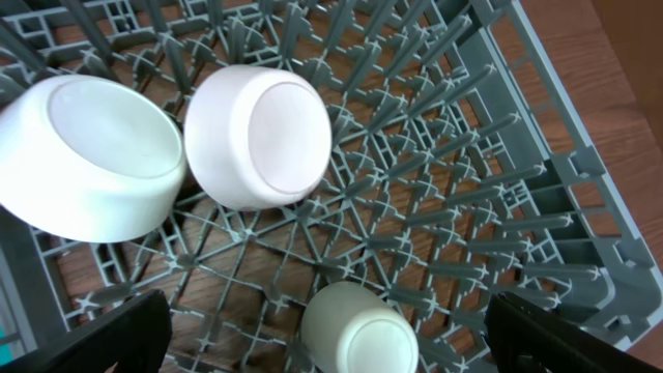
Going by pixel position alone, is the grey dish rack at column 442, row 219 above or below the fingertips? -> above
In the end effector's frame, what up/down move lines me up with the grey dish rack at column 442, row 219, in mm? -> 77 down
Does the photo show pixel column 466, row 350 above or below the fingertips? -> below
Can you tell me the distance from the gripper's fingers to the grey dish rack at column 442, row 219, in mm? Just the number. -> 220
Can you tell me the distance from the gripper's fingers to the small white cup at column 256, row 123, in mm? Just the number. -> 158
